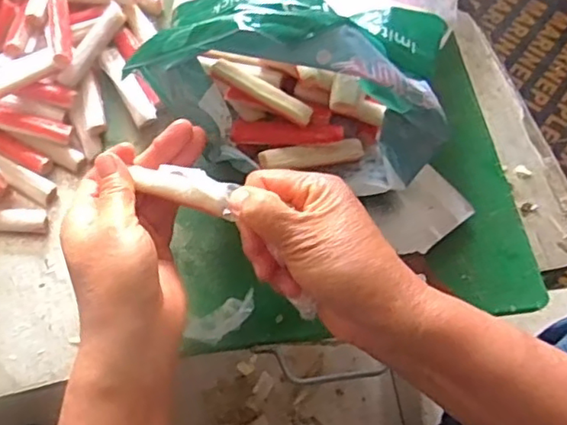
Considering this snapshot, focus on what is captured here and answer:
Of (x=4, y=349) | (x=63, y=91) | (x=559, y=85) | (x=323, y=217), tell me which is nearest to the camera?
(x=323, y=217)

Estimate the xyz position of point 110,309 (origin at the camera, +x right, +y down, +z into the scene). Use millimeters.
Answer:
(-95, 53, 316)

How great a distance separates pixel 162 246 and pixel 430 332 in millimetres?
176

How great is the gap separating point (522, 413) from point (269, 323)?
17.4cm

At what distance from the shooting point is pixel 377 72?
15.23 inches

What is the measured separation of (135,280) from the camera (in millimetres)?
322

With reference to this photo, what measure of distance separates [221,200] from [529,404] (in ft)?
0.66

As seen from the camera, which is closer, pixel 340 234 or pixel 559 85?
pixel 340 234

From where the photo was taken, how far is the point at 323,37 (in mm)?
381

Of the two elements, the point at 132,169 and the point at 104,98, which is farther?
the point at 104,98

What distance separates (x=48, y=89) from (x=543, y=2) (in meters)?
0.95

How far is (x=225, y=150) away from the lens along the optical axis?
460 mm

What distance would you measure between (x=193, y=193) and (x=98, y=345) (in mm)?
110

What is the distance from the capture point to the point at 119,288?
318 millimetres

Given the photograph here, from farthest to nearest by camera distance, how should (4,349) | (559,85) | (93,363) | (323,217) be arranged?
(559,85)
(4,349)
(323,217)
(93,363)

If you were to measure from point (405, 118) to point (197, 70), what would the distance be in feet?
0.52

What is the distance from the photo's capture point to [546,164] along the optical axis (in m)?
0.53

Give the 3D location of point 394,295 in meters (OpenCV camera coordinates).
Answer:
(0.059, 0.045, 0.339)

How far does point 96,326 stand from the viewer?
1.044ft

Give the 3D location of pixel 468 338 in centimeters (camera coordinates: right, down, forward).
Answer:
(9.6, 6.7, 33.6)

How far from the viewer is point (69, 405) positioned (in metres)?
0.32

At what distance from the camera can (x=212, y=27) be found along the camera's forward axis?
391 mm

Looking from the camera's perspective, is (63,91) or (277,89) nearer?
(277,89)
